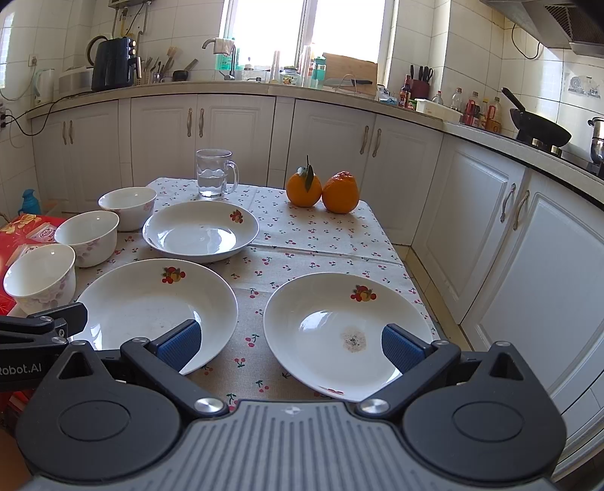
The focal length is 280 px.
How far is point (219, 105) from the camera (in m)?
1.115
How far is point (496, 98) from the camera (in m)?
1.153
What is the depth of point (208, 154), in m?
0.581
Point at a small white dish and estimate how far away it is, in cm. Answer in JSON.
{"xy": [193, 230], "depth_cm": 45.1}
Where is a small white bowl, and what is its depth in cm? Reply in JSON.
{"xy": [91, 232], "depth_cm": 35.8}
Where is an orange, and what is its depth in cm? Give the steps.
Location: (340, 191)
Opposite edges: (340, 172), (340, 213)
Size in pixels = 213 - 172 = 41 px
Physical size ≈ 8.9 cm
Distance = focal length × physical size / size in pixels = 280 × 8.9 / 41 = 60.8 cm
